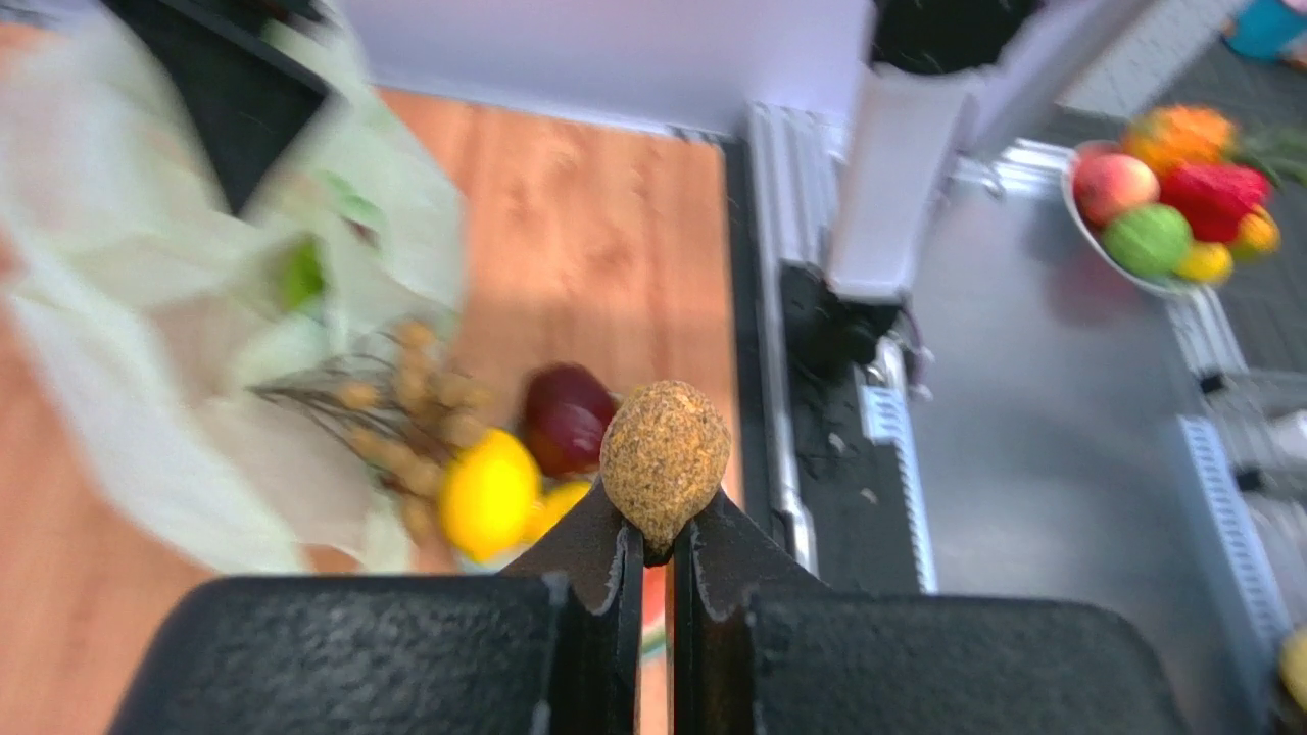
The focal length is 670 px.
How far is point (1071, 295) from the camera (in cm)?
73.6
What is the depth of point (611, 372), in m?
0.568
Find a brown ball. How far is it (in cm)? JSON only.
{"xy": [665, 452], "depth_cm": 9.2}
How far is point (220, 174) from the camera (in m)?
0.285
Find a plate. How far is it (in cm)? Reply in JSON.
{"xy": [1164, 287], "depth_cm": 74.2}
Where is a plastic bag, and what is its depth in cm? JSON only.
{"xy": [110, 187], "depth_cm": 32.0}
